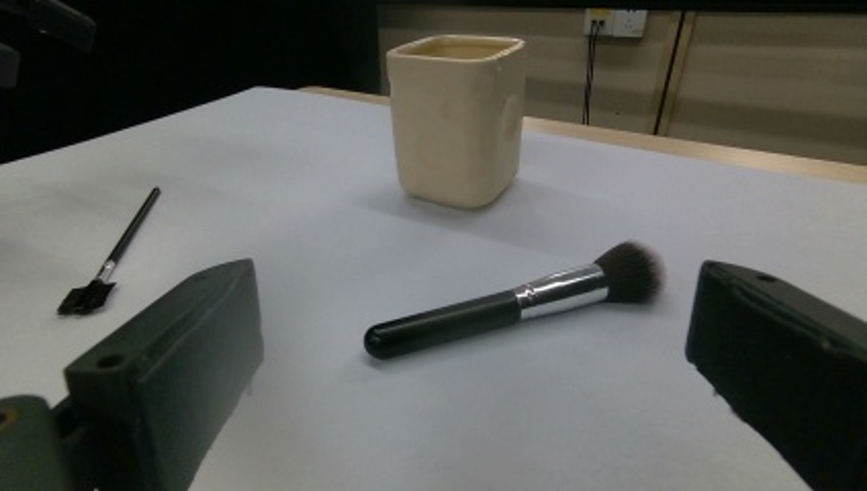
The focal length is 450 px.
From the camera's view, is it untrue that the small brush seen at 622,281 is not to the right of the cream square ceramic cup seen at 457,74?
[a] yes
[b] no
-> a
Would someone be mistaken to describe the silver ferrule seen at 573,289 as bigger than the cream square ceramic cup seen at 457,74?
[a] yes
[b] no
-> a
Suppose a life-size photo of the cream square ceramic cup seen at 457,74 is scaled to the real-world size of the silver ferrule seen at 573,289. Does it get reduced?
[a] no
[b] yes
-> b
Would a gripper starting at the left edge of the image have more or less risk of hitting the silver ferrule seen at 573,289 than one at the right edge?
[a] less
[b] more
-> a
